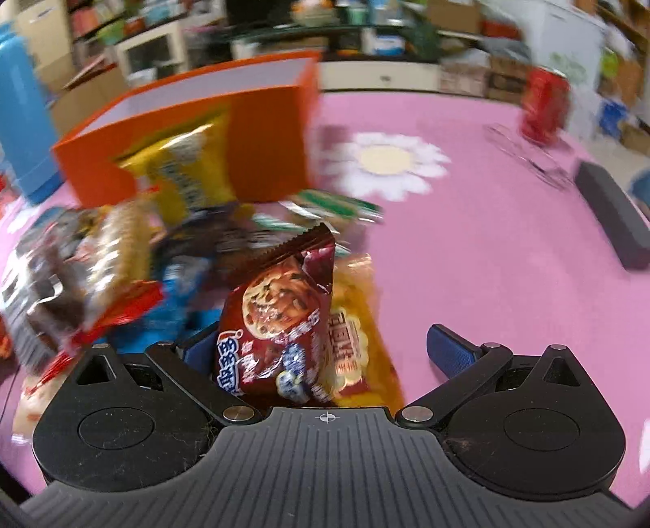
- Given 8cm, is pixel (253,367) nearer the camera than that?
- nope
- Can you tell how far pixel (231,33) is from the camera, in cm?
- Maybe 126.2cm.
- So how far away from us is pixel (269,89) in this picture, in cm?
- It's about 18.1cm away.
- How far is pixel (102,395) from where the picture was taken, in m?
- I'd estimate 0.051m.
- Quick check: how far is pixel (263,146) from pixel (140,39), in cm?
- That's roughly 178.8cm.
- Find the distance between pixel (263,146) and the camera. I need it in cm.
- Looks like 21.3cm.
